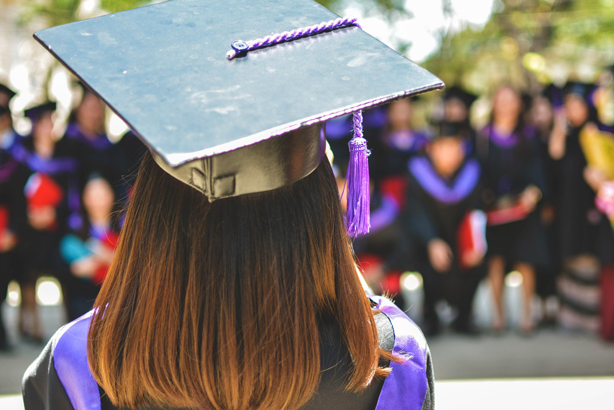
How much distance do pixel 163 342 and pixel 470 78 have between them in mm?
8027

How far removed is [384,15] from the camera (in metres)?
8.38

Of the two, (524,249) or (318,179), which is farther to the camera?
(524,249)

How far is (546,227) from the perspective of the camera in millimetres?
4234

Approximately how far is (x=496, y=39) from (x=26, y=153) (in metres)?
6.53

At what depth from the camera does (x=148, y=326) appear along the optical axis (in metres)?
0.90

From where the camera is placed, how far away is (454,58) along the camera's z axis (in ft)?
25.7

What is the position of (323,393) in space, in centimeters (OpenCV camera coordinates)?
(3, 32, 96)

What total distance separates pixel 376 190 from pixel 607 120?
1.76 meters

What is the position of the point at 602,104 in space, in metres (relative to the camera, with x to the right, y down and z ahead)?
(2.19, -0.74, 4.25)

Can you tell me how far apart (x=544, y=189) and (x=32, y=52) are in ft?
22.2

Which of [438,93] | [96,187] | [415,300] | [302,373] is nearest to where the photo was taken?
[302,373]

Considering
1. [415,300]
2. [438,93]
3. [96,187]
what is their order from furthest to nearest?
[438,93] → [415,300] → [96,187]

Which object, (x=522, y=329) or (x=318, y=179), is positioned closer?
(x=318, y=179)

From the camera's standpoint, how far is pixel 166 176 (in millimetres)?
939

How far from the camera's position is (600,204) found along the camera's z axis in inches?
160

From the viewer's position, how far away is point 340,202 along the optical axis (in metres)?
1.01

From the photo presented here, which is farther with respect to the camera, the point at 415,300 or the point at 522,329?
the point at 415,300

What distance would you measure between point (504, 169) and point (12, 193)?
3395mm

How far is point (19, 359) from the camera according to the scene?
3.64 m

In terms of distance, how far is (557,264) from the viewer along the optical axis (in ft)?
14.0

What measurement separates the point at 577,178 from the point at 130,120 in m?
3.99

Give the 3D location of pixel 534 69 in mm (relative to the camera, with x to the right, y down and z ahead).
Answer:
(3019, -1801, 7594)
